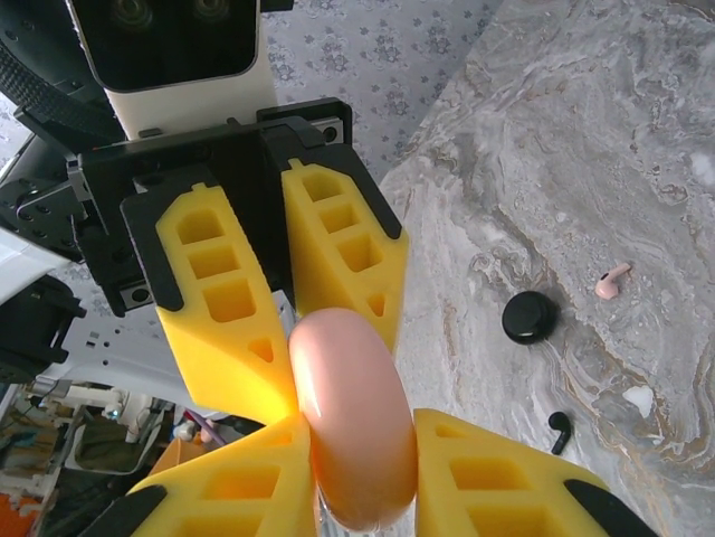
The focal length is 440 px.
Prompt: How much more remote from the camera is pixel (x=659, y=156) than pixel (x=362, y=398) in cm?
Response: About 27.8 cm.

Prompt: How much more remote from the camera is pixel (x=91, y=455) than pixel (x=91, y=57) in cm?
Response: About 262.4 cm.

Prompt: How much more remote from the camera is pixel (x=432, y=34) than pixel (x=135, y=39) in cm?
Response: About 59.4 cm.

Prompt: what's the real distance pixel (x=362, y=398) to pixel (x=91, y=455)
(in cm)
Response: About 334.7 cm.

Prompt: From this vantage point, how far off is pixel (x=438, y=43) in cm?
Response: About 70.6 cm.

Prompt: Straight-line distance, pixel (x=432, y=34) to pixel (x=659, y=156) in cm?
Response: About 46.1 cm.

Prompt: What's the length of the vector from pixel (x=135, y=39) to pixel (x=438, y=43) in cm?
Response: About 70.4 cm.

